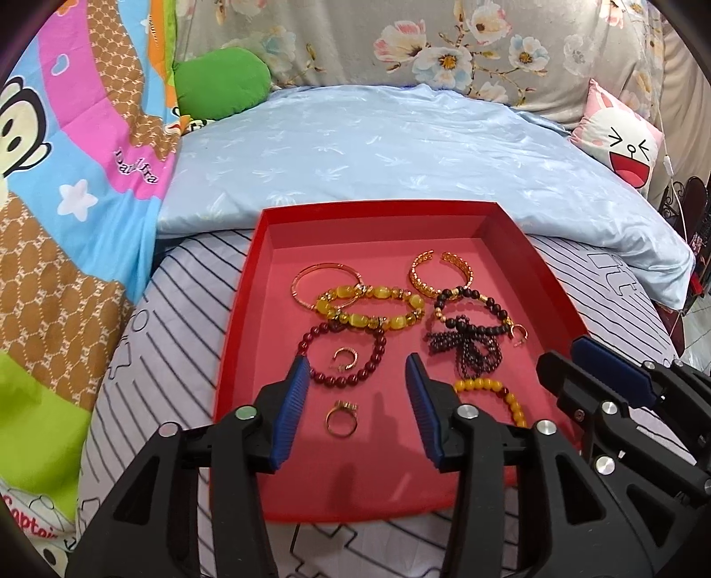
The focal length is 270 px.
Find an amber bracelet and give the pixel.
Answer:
(369, 307)

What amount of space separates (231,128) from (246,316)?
0.55 meters

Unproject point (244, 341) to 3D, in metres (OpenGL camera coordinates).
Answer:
(-0.074, -0.035, -0.171)

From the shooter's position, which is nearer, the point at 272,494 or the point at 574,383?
the point at 574,383

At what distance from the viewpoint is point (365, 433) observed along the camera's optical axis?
0.15 metres

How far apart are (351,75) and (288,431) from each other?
3.380 ft

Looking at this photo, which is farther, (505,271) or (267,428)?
(505,271)

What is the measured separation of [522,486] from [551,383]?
5.9cm

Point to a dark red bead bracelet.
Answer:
(346, 356)

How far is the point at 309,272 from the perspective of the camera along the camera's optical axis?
24.7cm

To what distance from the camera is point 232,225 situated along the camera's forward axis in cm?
27.5

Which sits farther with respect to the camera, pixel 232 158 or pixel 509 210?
pixel 232 158

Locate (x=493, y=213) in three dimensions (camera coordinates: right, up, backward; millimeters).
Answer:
(145, 80, -254)

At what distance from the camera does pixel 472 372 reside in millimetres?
179

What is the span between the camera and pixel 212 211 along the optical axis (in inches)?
10.46

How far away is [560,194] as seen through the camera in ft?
1.06

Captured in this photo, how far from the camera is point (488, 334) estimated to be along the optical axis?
0.596ft

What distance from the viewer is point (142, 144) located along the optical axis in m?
0.32

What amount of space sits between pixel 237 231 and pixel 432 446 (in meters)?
0.29

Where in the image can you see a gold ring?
(342,421)
